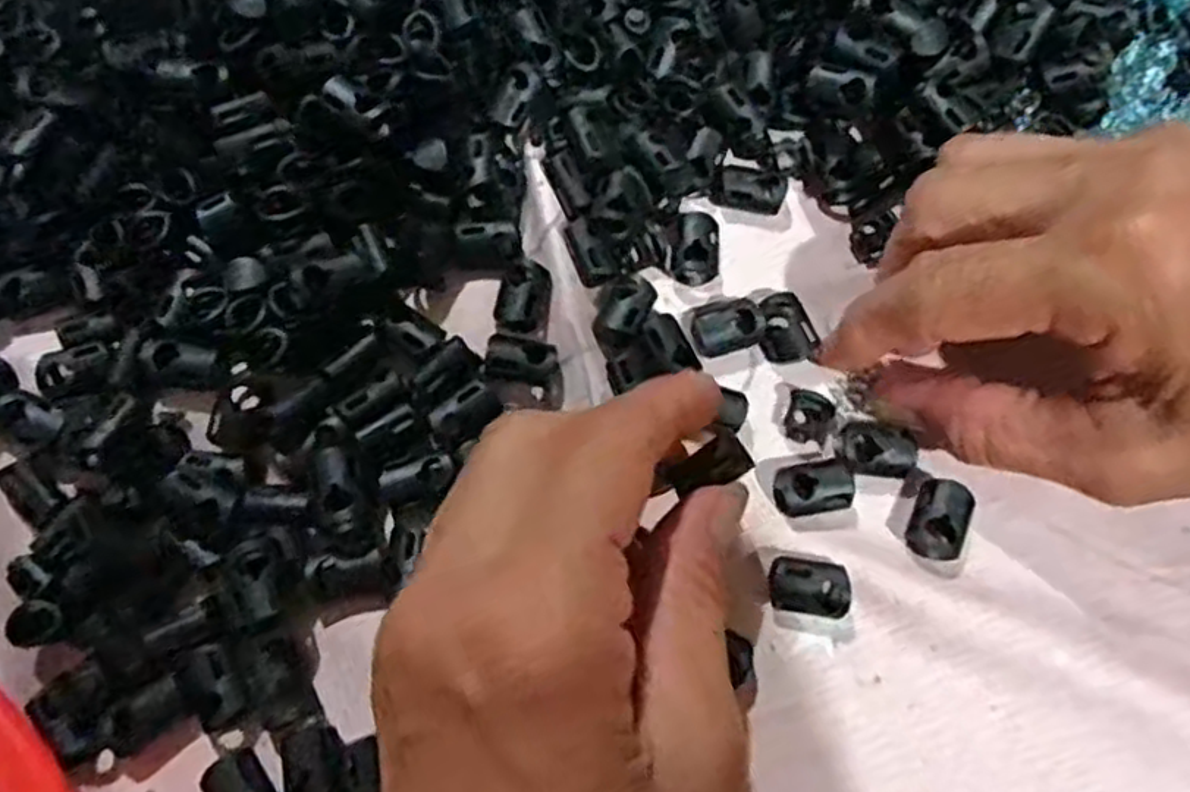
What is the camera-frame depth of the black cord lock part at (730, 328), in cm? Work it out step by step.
Edges: (691, 338), (761, 315)
Actual size across the view ≈ 2.2 cm
Apparent size = √((761 - 691)² + (338 - 315)²) = 74 px
Focal length ≈ 900 px
Depth = focal length · actual size / apparent size = 900 · 2.2 / 74 = 26.8 cm
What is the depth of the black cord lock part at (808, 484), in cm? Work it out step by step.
Edges: (771, 495), (854, 480)
Actual size across the view ≈ 2.3 cm
Apparent size = √((854 - 771)² + (495 - 480)²) = 84 px
Depth = focal length · actual size / apparent size = 900 · 2.3 / 84 = 24.6 cm
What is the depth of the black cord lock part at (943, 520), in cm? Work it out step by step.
Edges: (952, 480), (928, 560)
Actual size across the view ≈ 2.3 cm
Apparent size = √((952 - 928)² + (560 - 480)²) = 84 px
Depth = focal length · actual size / apparent size = 900 · 2.3 / 84 = 24.6 cm
